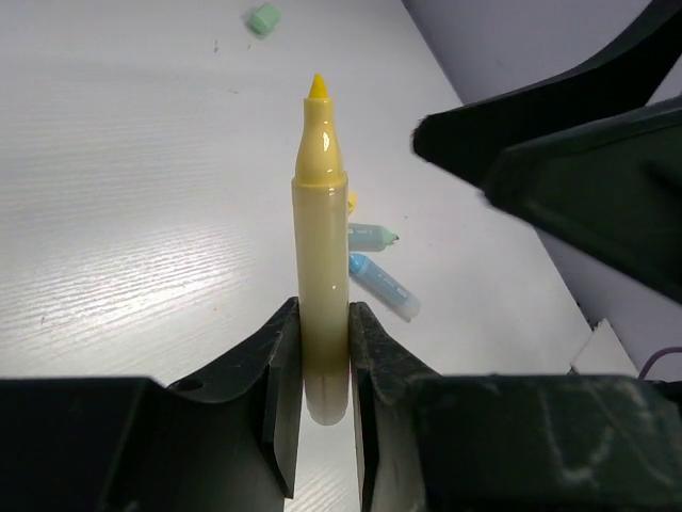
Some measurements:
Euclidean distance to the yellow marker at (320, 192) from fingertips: 57 mm
